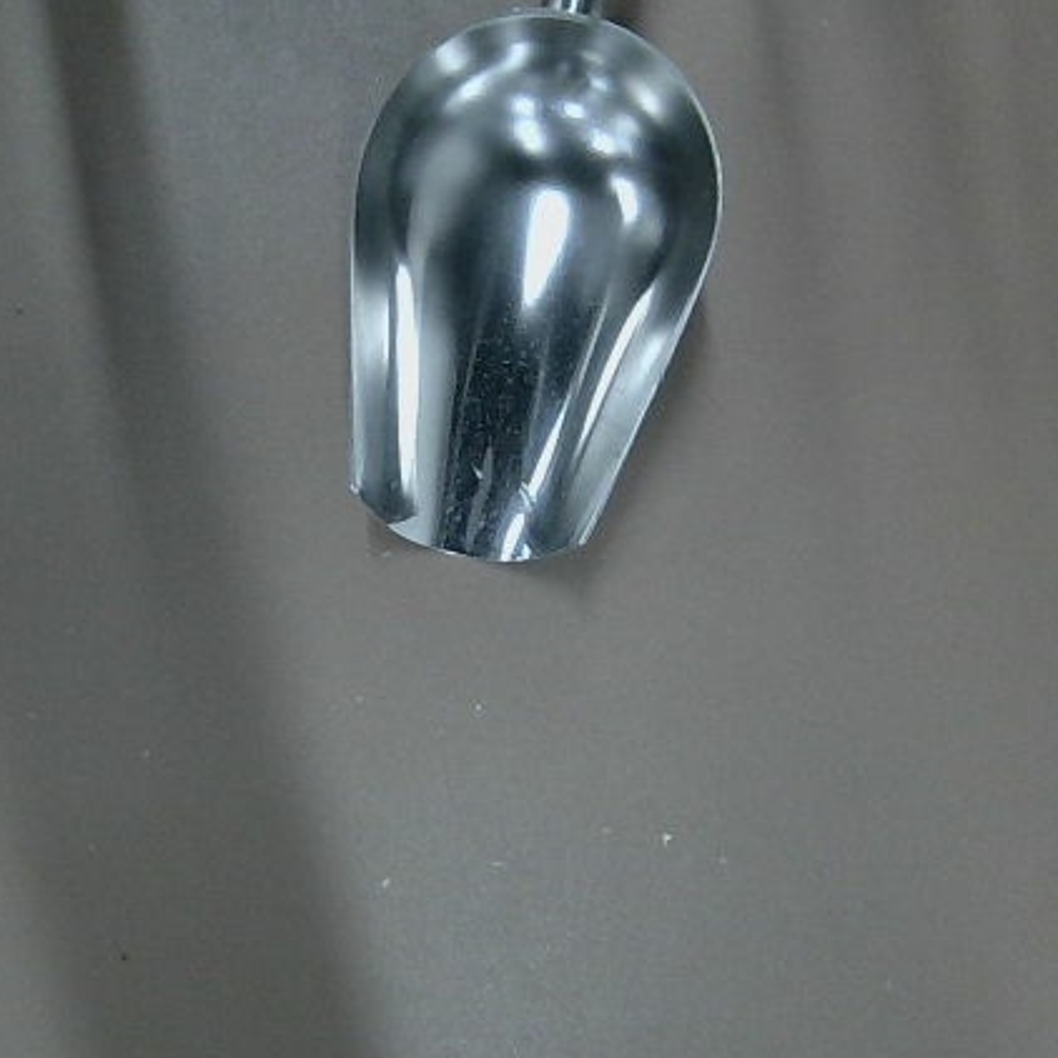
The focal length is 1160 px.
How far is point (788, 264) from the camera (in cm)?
33.9
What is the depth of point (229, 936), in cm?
35.1
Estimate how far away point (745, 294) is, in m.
0.340
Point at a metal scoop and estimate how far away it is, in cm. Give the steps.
Position in the image: (525, 309)
Opposite edges: (353, 233), (706, 280)
Span in the image = sqrt((706 - 353)^2 + (280 - 233)^2) = 356 px
Actual span: about 9.6 cm
Depth = focal length * actual span / span in the image = 1160 * 9.6 / 356 = 31.3 cm
